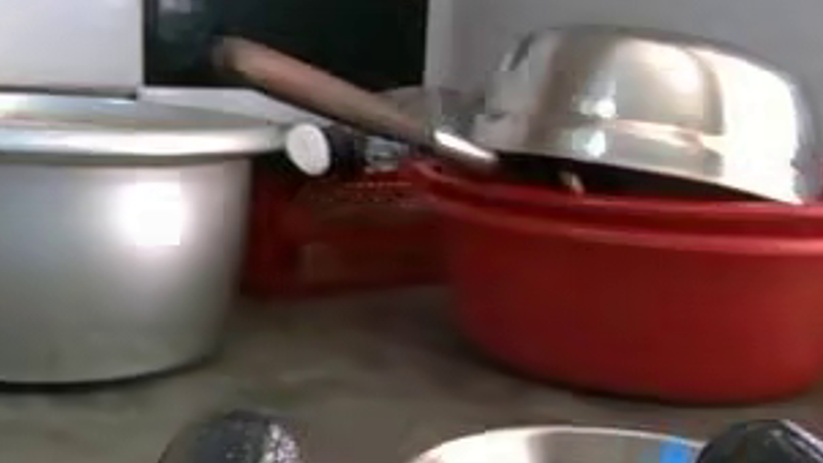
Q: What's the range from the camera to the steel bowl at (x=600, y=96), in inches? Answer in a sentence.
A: The steel bowl at (x=600, y=96) has a depth from the camera of 22.3 inches.
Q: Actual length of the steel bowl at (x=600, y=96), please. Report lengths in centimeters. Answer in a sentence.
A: Lengthwise, the steel bowl at (x=600, y=96) comes in at around 17.0 centimeters.
